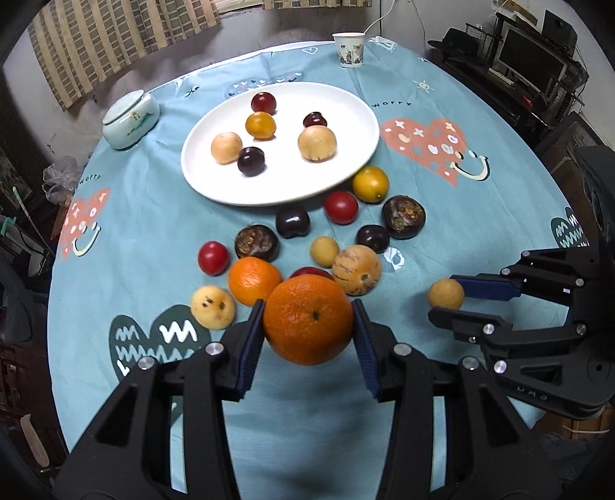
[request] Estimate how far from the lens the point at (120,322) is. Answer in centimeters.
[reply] It's about 19.2 centimeters away.
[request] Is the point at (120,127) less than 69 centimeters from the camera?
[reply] yep
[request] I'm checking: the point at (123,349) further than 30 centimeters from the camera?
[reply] nope
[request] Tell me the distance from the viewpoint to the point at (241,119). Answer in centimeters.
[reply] Maybe 31.8 centimeters.
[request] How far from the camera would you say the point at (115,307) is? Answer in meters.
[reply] That's 0.199 meters.
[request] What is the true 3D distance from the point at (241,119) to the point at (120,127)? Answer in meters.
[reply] It's about 0.254 meters.
